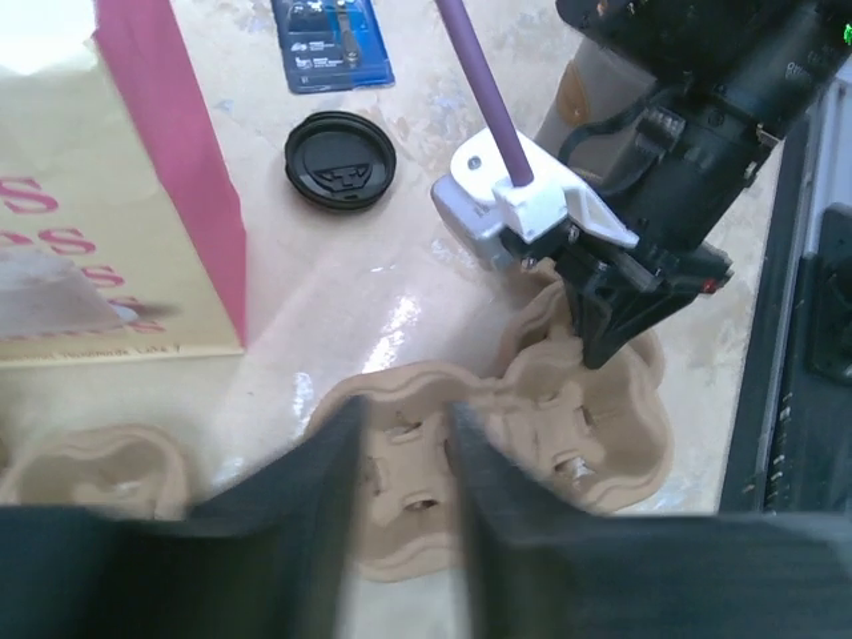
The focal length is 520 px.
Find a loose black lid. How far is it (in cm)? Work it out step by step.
Pixel: (341, 160)
Edge pixels: (285, 161), (396, 161)
Apparent size = 396 - 285 = 111 px
True size ~ 9.2 cm
Distance from the camera = focal length * true size / apparent size = 520 * 9.2 / 111 = 43.1 cm
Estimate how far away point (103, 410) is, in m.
0.359
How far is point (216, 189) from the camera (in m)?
0.303
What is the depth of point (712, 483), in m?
0.409
